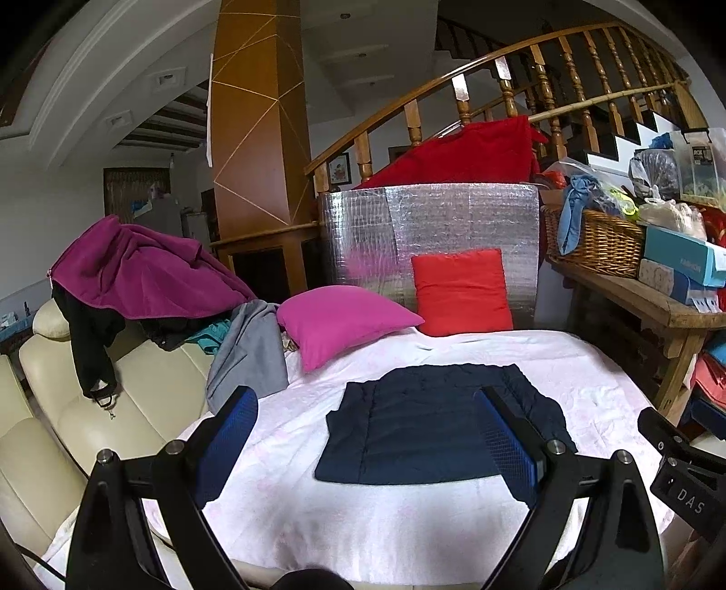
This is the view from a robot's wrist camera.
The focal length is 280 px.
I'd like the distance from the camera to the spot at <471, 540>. 302 mm.
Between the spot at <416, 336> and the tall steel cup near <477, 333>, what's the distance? I can't see the tall steel cup here.
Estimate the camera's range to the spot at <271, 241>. 1116 mm.
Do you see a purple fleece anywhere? Yes.
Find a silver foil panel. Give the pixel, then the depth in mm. <431, 218>, 1187 mm
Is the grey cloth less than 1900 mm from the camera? Yes.
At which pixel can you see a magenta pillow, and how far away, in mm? <340, 322>, 836 mm
